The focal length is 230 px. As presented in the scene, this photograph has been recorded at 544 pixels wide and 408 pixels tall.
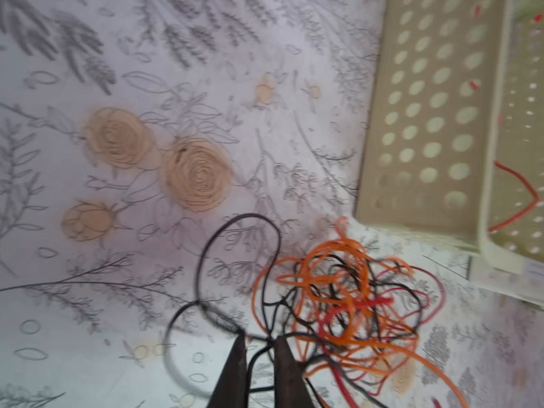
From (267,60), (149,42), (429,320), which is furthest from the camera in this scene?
(429,320)

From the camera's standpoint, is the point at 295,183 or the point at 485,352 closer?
the point at 295,183

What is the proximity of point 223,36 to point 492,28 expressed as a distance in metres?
0.14

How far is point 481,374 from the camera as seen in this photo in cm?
32.1

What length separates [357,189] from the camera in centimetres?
19.3

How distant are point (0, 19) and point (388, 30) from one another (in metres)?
0.24

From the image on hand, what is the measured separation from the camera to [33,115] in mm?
96

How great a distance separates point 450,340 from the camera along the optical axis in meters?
0.28

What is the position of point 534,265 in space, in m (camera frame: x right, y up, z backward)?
(0.160, -0.035, -0.149)

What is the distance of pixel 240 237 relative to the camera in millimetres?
143

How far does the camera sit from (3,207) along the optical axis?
0.09 metres

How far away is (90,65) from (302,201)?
5.29 inches

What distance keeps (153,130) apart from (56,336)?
0.10 m

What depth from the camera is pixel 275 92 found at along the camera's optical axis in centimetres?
15.6

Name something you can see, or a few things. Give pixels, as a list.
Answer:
- thin black wire (243, 216)

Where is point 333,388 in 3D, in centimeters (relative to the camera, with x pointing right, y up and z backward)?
(5.0, -13.9, -18.3)

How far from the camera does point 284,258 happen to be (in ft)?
0.52

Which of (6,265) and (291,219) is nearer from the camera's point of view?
(6,265)
